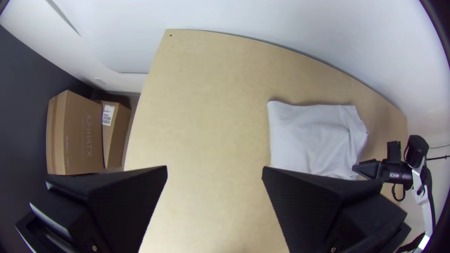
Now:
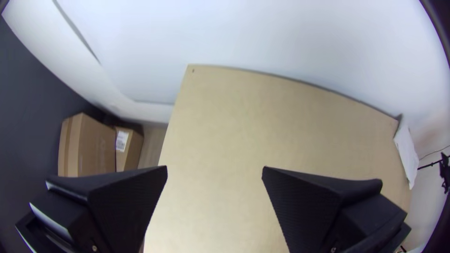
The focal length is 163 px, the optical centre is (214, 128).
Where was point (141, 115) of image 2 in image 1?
[127, 87]
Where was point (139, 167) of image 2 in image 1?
[126, 142]
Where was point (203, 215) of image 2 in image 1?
[177, 192]
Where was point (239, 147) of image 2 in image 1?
[217, 117]
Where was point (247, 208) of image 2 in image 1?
[225, 186]
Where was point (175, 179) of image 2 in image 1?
[147, 152]
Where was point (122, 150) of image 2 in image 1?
[108, 124]
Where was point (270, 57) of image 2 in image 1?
[257, 21]
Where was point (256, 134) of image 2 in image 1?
[237, 102]
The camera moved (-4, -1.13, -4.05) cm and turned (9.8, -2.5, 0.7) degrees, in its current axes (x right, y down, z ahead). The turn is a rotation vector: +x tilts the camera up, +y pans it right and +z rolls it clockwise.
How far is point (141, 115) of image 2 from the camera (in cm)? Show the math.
In image 1: (127, 87)
Lens distortion: too large to triangulate
Depth ≈ 111.3 cm
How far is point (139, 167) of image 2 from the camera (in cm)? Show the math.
In image 1: (126, 142)
Lens distortion: too large to triangulate
Depth ≈ 125.8 cm
